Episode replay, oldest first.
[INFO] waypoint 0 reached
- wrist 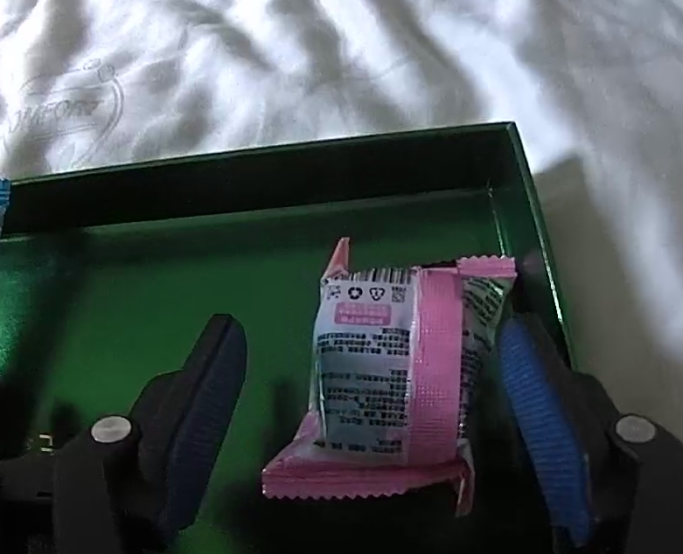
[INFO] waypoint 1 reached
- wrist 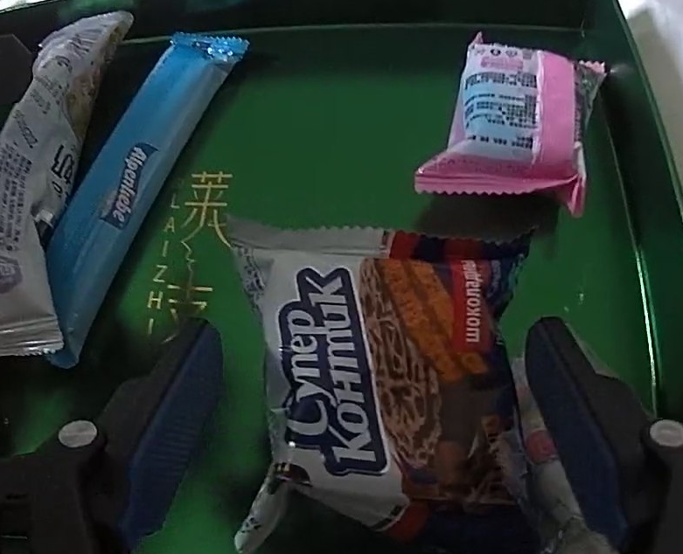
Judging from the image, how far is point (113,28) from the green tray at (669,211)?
Close to 21.6 centimeters.
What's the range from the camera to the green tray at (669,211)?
The camera is 13.4 centimeters from the green tray at (669,211).
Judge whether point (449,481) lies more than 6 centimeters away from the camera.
Yes
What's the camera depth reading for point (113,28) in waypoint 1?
It's roughly 19.2 centimeters from the lens.
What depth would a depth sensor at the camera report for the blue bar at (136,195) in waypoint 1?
17.2 centimeters, roughly.
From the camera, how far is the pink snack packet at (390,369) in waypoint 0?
About 12.5 centimeters from the camera.
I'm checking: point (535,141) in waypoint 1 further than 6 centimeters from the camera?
Yes
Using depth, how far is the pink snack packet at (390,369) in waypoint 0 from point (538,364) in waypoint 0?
About 3.8 centimeters apart.
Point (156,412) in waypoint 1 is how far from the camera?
It's 8.7 centimeters away.
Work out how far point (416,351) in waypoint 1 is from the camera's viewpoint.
Close to 11.7 centimeters.
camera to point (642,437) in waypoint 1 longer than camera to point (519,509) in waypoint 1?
No
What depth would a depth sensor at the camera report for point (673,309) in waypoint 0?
It's about 13.6 centimeters away.
